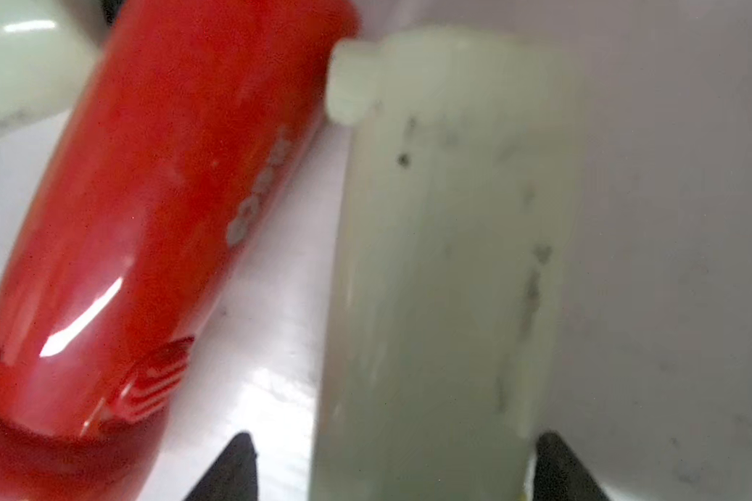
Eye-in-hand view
In the wrist camera frame, the gripper points at the red flashlight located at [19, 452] by going up.
The distance from the camera to the red flashlight comes out to 8 cm.
The red flashlight is positioned to the gripper's left.
